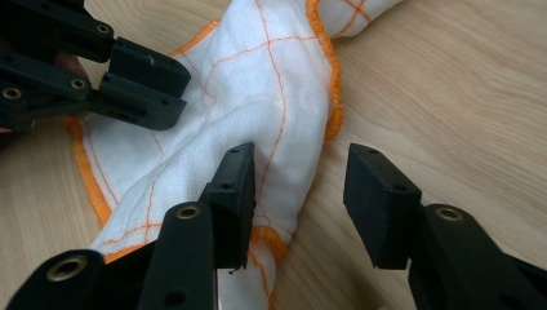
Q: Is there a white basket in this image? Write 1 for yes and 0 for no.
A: 0
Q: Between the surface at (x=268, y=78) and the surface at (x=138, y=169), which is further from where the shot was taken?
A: the surface at (x=138, y=169)
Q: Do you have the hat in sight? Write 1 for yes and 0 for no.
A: 0
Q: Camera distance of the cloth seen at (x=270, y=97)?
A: 11.5 cm
